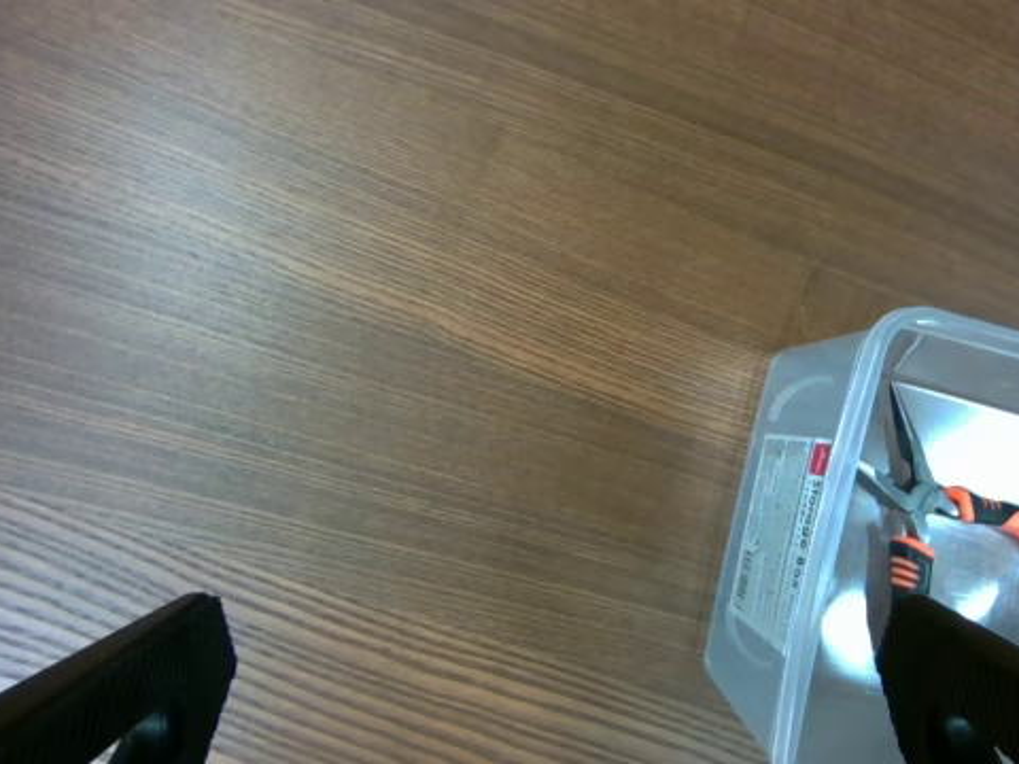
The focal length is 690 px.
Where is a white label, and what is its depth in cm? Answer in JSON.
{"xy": [795, 457], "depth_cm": 27.6}
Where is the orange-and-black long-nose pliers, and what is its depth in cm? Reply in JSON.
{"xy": [916, 497], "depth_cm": 33.5}
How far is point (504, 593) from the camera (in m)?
0.32
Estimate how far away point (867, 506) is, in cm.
34.5
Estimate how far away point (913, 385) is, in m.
0.35
